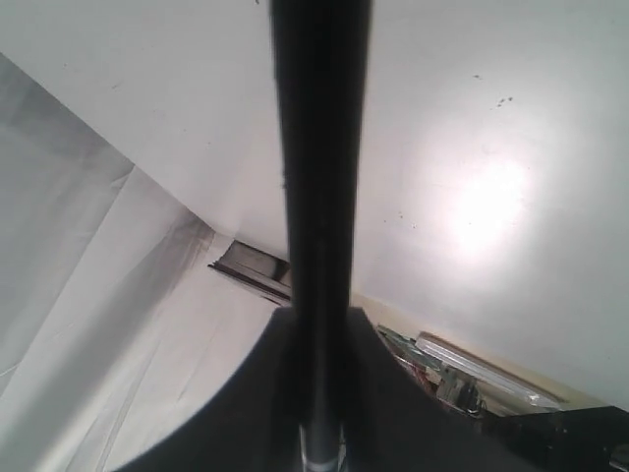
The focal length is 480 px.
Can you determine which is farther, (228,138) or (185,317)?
(185,317)

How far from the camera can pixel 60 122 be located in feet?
2.078

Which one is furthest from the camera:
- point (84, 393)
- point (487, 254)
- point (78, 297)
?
point (84, 393)

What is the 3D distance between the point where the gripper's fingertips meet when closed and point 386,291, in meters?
0.556

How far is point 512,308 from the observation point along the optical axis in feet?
1.489

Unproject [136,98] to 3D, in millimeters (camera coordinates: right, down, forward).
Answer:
(-147, -95, 402)

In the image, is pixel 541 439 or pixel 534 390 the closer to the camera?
pixel 534 390

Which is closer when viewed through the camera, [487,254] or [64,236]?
[487,254]

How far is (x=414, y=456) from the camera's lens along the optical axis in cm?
6.1

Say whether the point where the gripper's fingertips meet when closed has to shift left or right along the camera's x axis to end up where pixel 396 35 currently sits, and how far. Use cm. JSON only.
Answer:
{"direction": "right", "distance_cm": 3.0}

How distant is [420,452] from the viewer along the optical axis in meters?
0.062

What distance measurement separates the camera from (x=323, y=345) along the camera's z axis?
101mm

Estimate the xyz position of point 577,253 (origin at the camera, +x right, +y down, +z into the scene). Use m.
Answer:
(0.153, 0.023, 0.284)

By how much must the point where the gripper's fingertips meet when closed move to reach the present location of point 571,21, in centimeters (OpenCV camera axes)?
(7.5, -8.9, 2.6)

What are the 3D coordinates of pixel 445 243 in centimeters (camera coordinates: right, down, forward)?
(10.1, 2.3, 36.9)

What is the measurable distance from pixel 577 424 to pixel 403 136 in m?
0.993

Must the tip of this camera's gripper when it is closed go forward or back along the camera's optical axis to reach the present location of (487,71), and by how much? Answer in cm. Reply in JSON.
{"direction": "forward", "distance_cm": 6.1}

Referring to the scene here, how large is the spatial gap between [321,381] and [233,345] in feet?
4.234

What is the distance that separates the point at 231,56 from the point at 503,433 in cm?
159.5

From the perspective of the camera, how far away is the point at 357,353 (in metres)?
0.092

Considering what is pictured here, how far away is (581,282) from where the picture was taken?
1.052 ft

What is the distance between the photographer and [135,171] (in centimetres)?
78.2

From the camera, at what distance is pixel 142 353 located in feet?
3.185

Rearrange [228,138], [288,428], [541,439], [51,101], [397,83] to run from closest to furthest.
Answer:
[288,428], [397,83], [228,138], [51,101], [541,439]

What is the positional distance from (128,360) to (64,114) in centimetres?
50.9

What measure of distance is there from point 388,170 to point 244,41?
11.5 cm

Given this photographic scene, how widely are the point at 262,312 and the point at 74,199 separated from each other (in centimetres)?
82.3
